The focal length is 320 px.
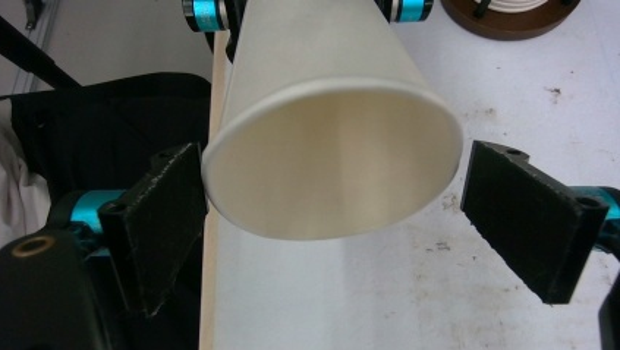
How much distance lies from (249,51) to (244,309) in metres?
0.18

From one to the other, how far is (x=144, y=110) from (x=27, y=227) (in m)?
0.18

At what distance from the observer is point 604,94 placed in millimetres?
229

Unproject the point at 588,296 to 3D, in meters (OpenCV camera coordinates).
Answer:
(0.173, 0.076, 0.197)

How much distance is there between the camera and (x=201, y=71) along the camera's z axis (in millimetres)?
1090

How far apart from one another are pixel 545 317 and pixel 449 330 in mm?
59

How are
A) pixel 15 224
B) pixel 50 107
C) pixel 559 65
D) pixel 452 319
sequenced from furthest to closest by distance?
pixel 50 107 → pixel 15 224 → pixel 559 65 → pixel 452 319

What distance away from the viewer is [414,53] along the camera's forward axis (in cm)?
25.8

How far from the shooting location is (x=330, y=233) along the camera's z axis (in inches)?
4.84

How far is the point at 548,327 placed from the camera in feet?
0.64

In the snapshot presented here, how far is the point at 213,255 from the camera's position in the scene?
0.774ft

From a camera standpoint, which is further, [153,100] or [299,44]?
[153,100]

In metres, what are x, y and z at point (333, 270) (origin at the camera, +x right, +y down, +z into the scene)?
(0.016, 0.066, 0.221)

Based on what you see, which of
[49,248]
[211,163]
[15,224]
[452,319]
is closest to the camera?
[49,248]

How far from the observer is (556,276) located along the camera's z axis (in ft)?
0.23

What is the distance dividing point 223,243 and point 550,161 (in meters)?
0.24

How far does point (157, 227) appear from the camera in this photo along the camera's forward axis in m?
0.07

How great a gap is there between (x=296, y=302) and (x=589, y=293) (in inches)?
7.30

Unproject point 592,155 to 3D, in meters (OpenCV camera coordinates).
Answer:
(0.195, -0.013, 0.219)

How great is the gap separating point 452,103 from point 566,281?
0.640 feet

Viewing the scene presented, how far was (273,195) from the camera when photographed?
0.12 m

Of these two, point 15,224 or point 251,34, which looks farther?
point 15,224

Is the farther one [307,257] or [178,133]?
[178,133]
